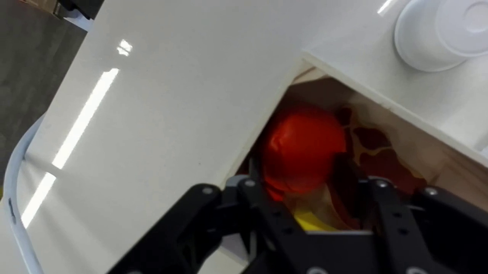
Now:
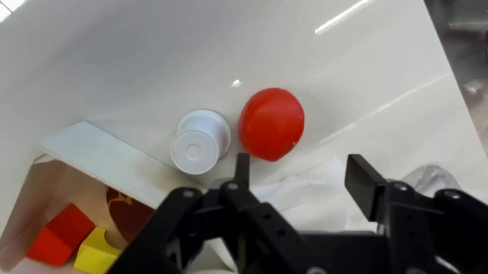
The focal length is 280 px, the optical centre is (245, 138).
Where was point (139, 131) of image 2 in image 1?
[339, 54]
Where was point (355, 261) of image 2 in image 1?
on the gripper
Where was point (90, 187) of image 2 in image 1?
hidden
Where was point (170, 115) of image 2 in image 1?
[380, 17]
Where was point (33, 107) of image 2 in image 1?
[207, 67]
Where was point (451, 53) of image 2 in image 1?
out of view
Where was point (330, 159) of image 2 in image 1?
out of view
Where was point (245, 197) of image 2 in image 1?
on the gripper
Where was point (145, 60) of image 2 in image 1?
out of view
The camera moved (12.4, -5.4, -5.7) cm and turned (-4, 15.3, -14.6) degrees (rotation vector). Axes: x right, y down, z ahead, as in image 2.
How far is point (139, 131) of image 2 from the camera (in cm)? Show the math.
In image 1: (339, 54)
Lens distortion: small
With the camera's turn undone = (339, 54) rotated by (4, -15.3, 14.6) degrees = (282, 54)
Disparity in x = 282 − 139 = 143 px
Pixels from centre = 282 − 245 = 37 px
Depth = (focal length × move right − pixels from centre × move ahead) ÷ disparity = (280 × 12.4 − 37 × (-5.7)) ÷ 143 = (3472 − (-210.9)) ÷ 143 = 3682.9 ÷ 143 = 25.8 cm
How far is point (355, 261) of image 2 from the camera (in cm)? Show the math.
In image 1: it moves with the camera, so can't triangulate
Estimated depth ≈ 8.4 cm
